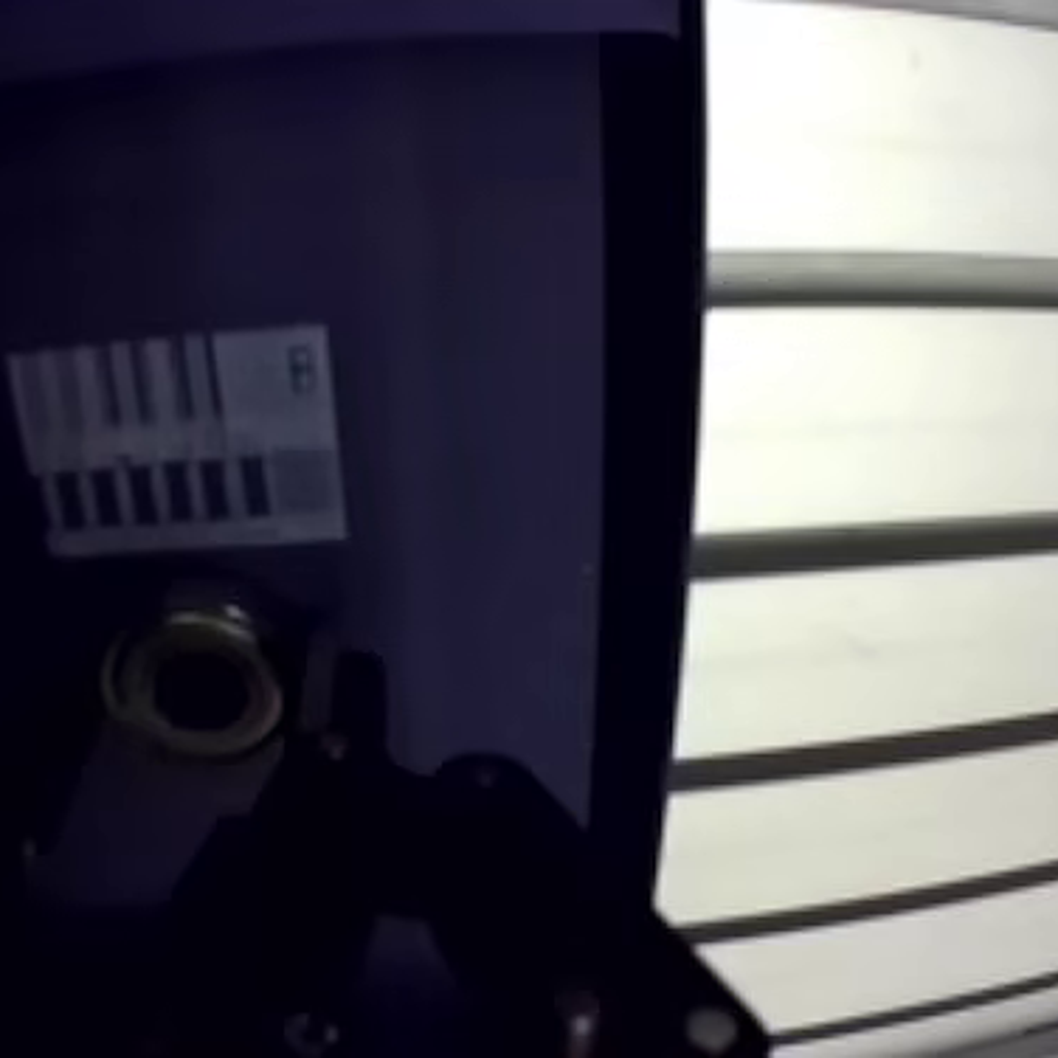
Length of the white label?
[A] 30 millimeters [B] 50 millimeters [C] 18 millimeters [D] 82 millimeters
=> B
